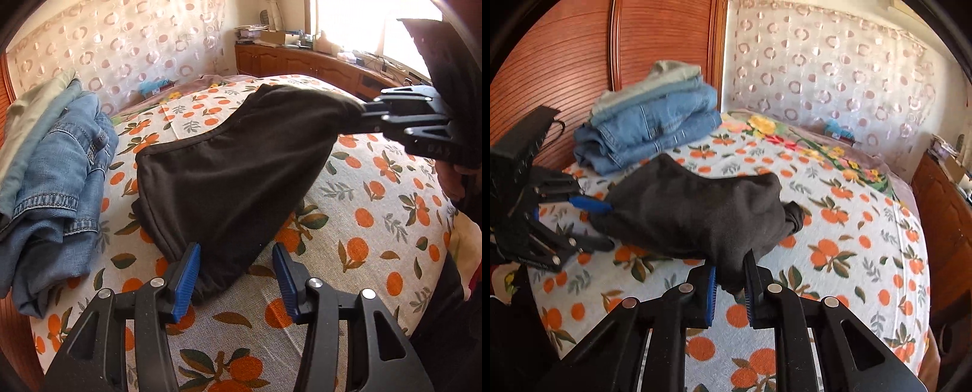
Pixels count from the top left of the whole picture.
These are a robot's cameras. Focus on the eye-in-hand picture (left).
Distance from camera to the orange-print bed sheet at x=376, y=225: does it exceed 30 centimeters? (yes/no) no
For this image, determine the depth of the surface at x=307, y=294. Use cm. 7 centimeters, roughly.
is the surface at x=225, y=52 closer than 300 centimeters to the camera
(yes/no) yes
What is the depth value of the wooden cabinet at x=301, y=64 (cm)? About 118 centimeters.
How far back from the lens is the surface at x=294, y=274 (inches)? Roughly 3 inches from the viewpoint.
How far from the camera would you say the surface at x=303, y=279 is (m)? 0.08 meters from the camera.
